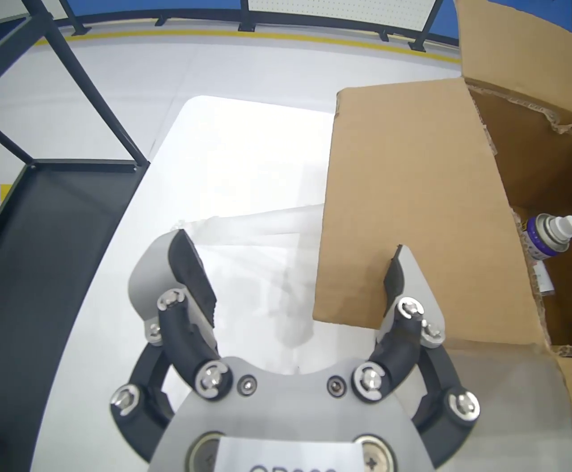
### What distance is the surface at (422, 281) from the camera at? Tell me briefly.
About 94 mm.

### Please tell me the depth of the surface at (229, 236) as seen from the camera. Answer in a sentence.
It's 286 mm away.

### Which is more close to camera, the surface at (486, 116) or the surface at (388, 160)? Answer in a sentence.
The surface at (388, 160) sits closer.

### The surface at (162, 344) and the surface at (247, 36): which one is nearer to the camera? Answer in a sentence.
Pretty sure it's the surface at (162, 344).

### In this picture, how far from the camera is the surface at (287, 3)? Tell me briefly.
Estimated at 1505 mm.

